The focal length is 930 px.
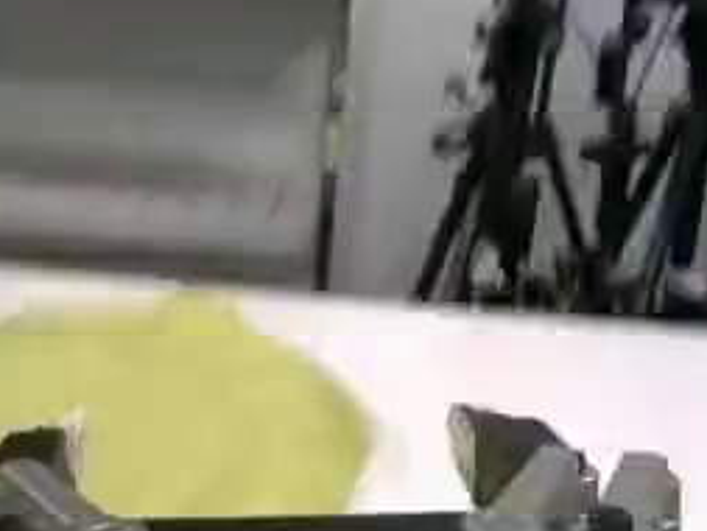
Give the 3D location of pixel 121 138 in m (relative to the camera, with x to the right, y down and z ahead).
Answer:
(-0.392, -0.214, 1.523)

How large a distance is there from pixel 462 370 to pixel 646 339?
0.17m

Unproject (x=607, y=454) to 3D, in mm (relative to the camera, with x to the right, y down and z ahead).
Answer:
(137, 102, 524)

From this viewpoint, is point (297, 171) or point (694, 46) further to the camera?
point (297, 171)

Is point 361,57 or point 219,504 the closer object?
point 219,504

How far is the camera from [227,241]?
1.17m

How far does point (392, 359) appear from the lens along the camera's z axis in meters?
0.63

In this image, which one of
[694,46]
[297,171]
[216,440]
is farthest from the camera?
[297,171]

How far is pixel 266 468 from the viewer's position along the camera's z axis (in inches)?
18.61

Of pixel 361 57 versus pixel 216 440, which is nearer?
pixel 216 440

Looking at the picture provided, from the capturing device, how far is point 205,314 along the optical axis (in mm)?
676

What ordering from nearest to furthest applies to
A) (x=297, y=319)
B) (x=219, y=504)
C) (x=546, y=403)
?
1. (x=219, y=504)
2. (x=546, y=403)
3. (x=297, y=319)

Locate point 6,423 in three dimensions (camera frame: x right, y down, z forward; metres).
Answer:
(-0.190, 0.086, 0.491)

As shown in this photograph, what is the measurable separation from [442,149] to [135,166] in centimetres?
49.1

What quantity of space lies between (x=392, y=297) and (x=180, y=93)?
55.8cm

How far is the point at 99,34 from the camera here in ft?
4.85

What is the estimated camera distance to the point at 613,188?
1.29 m

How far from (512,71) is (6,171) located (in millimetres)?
752

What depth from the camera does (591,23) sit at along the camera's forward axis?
1666mm

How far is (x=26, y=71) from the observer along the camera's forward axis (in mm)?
1497

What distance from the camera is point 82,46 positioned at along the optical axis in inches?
58.44

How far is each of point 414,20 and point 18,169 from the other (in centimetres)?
72.9

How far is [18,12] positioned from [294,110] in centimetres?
48.7
